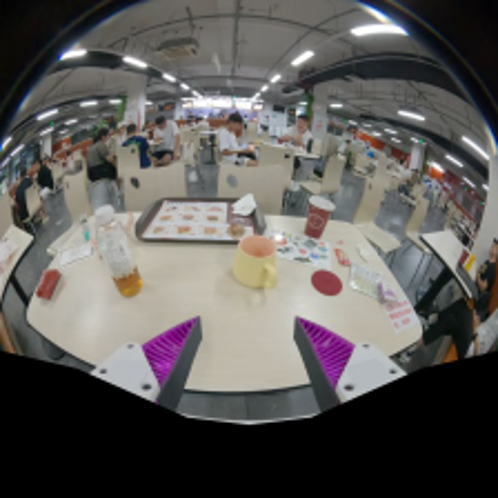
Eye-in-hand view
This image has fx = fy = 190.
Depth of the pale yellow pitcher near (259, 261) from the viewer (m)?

Around 0.401 metres

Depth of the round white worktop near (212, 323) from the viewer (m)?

Around 0.362 metres

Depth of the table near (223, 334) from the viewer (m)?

Around 0.345 metres

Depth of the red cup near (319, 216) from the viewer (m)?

Around 0.593 metres

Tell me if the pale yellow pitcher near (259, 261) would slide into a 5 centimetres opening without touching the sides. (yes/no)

No

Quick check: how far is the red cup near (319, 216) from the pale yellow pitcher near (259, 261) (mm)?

Around 309 millimetres

